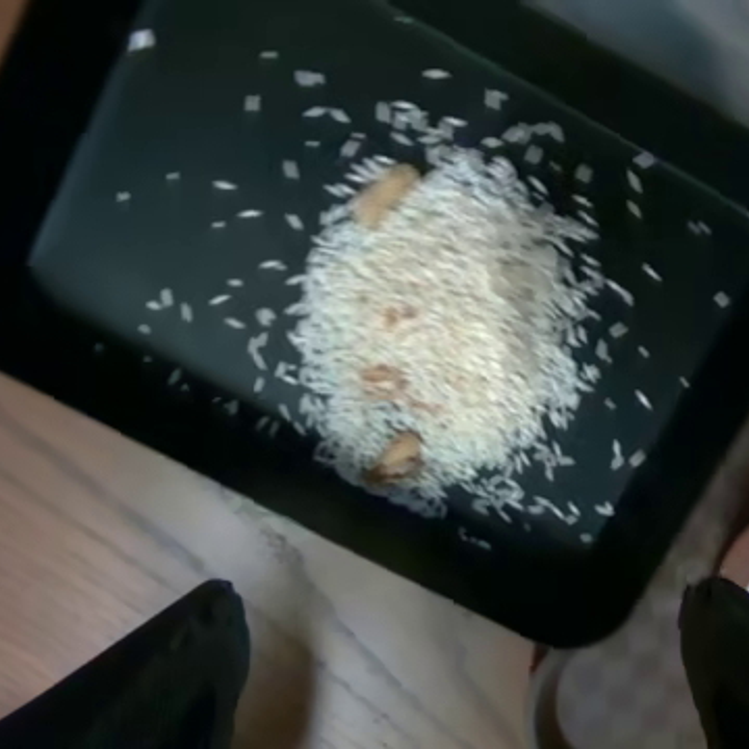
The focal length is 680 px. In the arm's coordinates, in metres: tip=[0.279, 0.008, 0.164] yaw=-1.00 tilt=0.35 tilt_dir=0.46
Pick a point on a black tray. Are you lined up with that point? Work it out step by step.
Black tray: at (48, 256)
Spot straight below the gripper: (439, 414)
Gap right in the picture ≈ -0.150 m
Gap up in the picture ≈ 0.059 m
Picture right, in the arm's axes = (cos(yaw), sin(yaw)) = (cos(-1.00), sin(-1.00)) = (0.540, -0.841)
Picture up, in the arm's axes = (-sin(yaw), cos(yaw)) = (0.841, 0.540)
Move = gap right × picture right + gap up × picture up = -0.150 × (0.540, -0.841) + 0.059 × (0.841, 0.540) = (-0.031, 0.158) m
Target = tip + move = (0.279, 0.008) + (-0.031, 0.158) = (0.248, 0.166) m
Length of the move = √((-0.031)² + 0.158²) = 0.161 m
Lined up (within 0.02 m)? 0.161 ≥ 0.02, so no
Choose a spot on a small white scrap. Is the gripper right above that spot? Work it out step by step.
Small white scrap: at (142, 38)
Spot straight below the gripper: (439, 414)
Gap right in the picture ≈ -0.110 m
Gap up in the picture ≈ 0.140 m
Picture right, in the arm's axes = (cos(yaw), sin(yaw)) = (cos(-1.00), sin(-1.00)) = (0.540, -0.841)
Picture up, in the arm's axes = (-sin(yaw), cos(yaw)) = (0.841, 0.540)
Move = gap right × picture right + gap up × picture up = -0.110 × (0.540, -0.841) + 0.140 × (0.841, 0.540) = (0.058, 0.168) m
Target = tip + move = (0.279, 0.008) + (0.058, 0.168) = (0.337, 0.176) m
Length of the move = √(0.058² + 0.168²) = 0.178 m
Lined up (within 0.02 m)? 0.178 ≥ 0.02, so no
